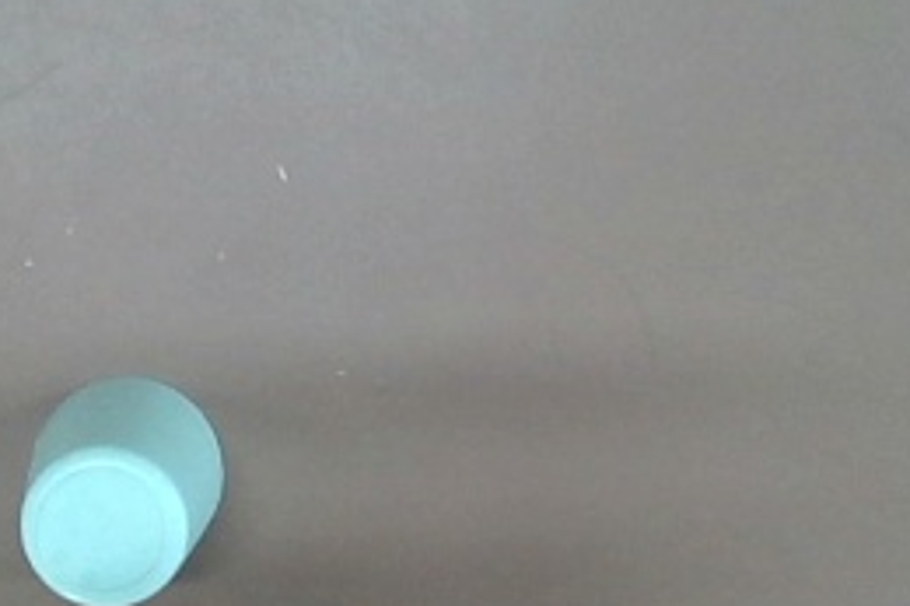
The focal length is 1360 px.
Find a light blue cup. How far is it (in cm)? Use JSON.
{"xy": [124, 488], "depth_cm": 44.9}
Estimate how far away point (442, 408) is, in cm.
53.2
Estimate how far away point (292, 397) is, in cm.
53.2
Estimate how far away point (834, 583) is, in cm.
54.5
